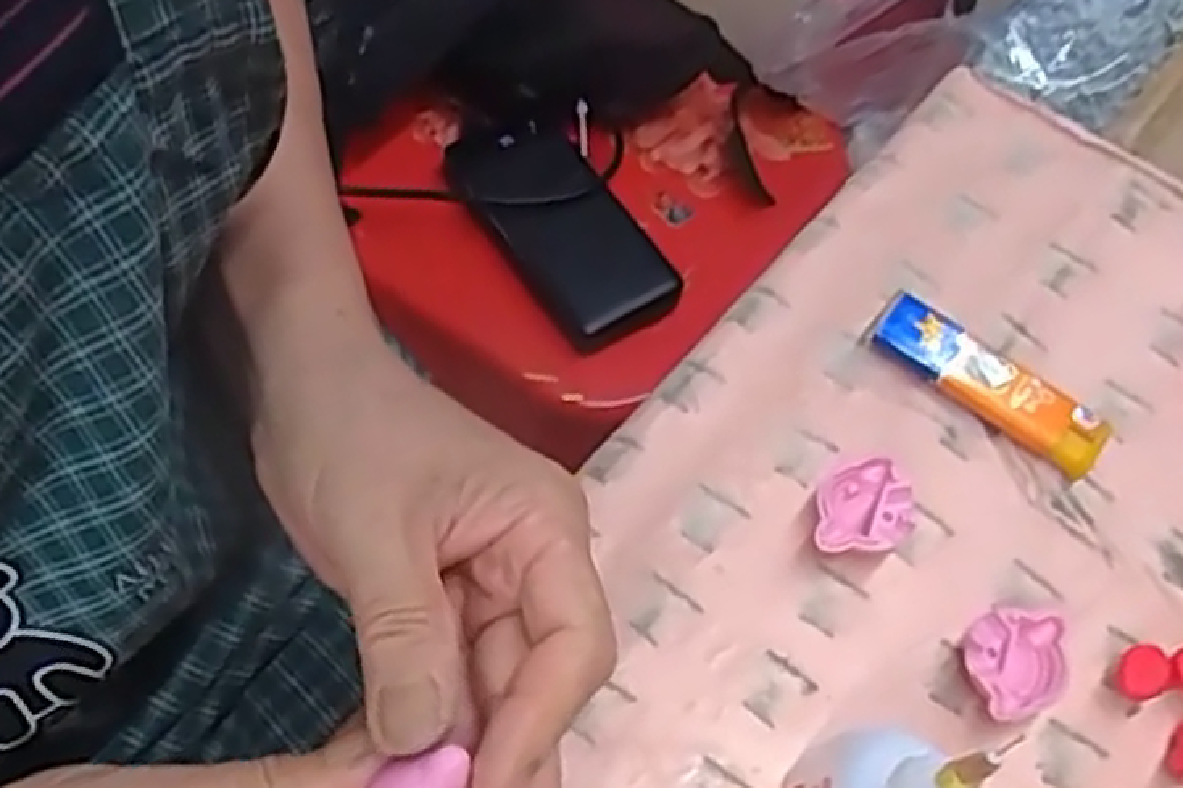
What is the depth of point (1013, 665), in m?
0.333
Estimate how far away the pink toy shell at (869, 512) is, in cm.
35.6
